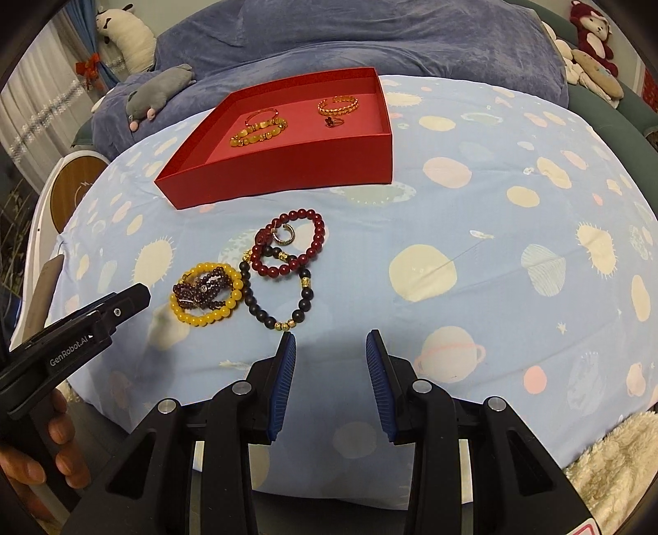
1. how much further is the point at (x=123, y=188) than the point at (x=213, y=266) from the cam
About 0.155 m
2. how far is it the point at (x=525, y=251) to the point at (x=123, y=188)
About 0.589 m
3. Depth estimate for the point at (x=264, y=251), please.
About 0.191 m
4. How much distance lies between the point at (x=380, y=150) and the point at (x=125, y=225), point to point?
About 0.345 m
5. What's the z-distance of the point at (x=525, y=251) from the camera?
About 0.153 m
